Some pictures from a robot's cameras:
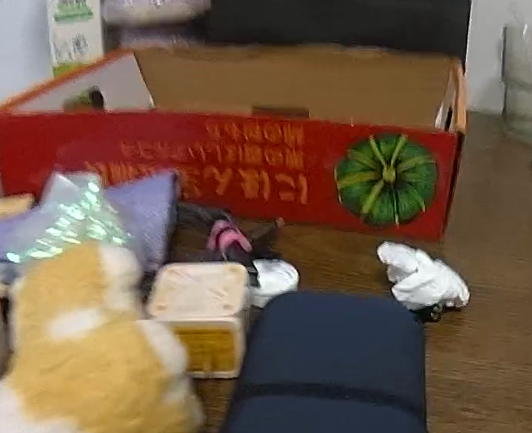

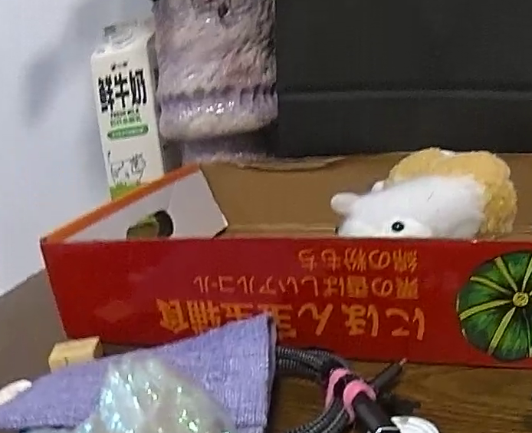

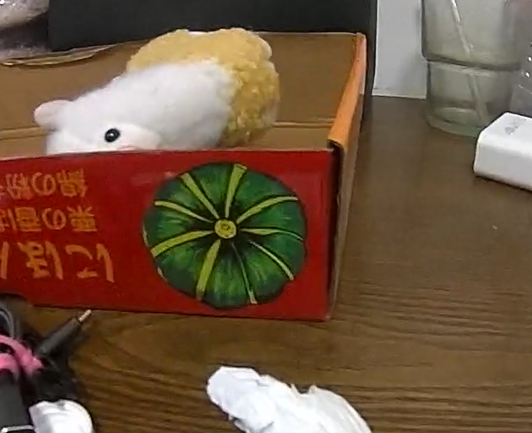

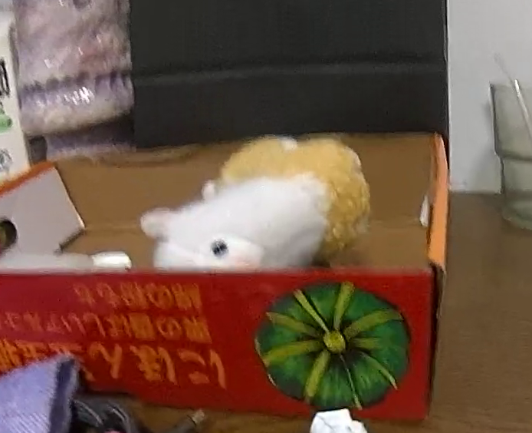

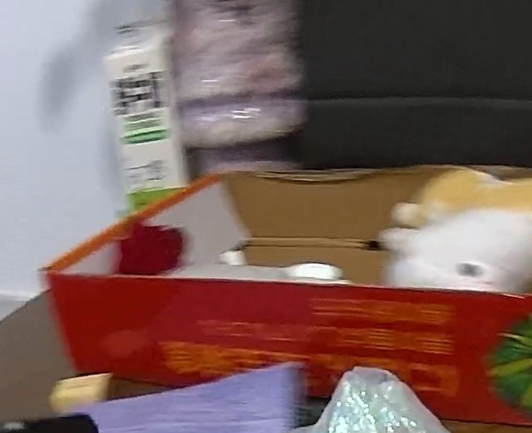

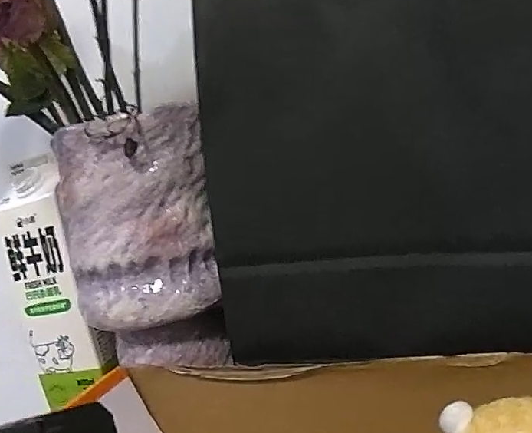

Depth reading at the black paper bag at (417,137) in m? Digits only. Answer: 0.306
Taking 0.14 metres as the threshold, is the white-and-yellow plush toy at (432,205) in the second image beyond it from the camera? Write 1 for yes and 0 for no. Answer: 1
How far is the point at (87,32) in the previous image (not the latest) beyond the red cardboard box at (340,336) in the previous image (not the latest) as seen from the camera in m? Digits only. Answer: 0.482
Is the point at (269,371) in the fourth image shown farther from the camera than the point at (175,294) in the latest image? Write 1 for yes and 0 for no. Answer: 0
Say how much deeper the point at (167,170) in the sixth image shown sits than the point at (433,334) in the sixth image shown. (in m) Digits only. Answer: 0.072
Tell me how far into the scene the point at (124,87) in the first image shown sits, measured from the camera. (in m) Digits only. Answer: 0.558
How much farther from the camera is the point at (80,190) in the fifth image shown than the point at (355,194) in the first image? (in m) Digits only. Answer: 0.486
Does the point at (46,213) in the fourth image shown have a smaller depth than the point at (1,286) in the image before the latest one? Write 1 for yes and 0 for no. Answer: 1
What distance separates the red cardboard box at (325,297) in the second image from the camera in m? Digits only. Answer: 0.288
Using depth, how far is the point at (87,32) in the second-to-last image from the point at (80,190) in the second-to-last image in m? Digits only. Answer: 0.229
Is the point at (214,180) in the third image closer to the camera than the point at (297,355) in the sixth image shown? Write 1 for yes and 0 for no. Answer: 1
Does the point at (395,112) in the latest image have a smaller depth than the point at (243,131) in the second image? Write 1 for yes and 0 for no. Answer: 1
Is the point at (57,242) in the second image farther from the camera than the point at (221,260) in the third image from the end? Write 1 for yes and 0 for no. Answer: 1
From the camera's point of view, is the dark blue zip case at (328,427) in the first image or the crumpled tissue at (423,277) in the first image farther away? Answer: crumpled tissue
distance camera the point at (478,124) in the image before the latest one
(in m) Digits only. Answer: 0.430
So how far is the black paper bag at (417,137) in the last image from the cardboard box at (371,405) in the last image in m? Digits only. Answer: 0.158
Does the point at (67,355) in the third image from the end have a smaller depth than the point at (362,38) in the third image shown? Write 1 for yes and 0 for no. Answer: 1
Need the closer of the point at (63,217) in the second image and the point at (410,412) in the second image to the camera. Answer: point at (410,412) in the second image
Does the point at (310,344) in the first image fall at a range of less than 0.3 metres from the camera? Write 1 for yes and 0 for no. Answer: 1
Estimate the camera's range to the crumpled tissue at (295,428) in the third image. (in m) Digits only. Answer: 0.138
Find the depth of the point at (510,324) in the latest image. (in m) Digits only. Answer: 0.291
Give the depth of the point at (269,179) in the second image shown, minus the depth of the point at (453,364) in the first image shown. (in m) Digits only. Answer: 0.297
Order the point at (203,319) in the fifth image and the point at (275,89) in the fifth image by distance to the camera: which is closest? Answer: point at (203,319) in the fifth image
